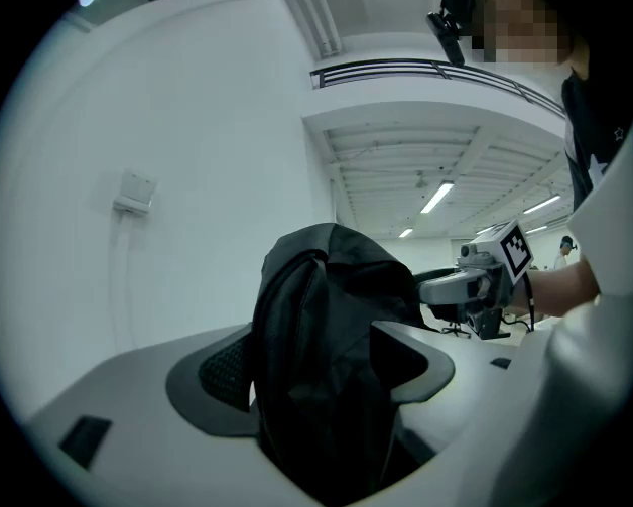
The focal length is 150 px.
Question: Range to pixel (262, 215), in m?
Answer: approximately 0.650 m

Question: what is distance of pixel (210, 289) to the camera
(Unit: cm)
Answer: approximately 38.9 cm

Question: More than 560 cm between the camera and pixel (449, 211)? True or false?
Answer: false

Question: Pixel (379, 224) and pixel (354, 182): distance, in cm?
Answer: approximately 245.4 cm

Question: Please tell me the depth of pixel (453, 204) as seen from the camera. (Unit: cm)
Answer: approximately 291.8 cm

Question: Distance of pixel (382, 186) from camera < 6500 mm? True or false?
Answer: true

